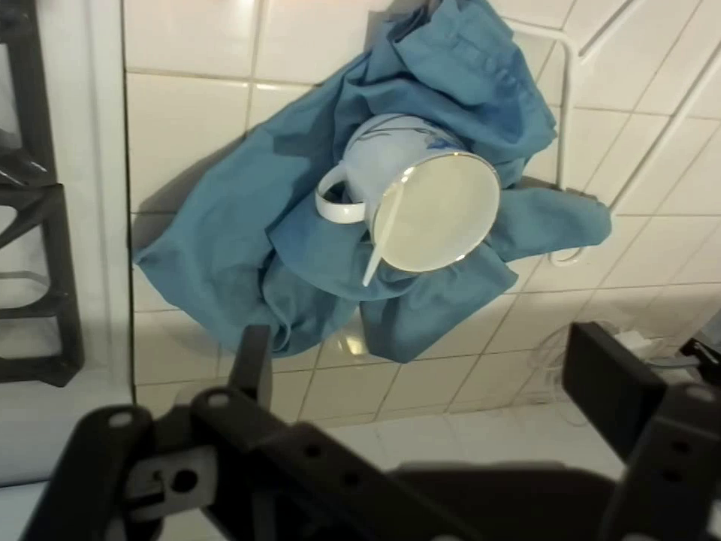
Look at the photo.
- Could you tell me how far apart the spot at pixel column 678, row 419 and the spot at pixel column 5, row 472 really are (centimetres)? Digits only.
= 71.2
- Could you tell me how far apart the spot at pixel column 518, row 436 and the spot at pixel column 698, row 166 really are (centimetres)? Digits only.
= 43.3
- Could you tell me how far apart the spot at pixel column 638, row 448 and the spot at pixel column 697, row 314 really are (centimetres)? Digits only.
= 81.6
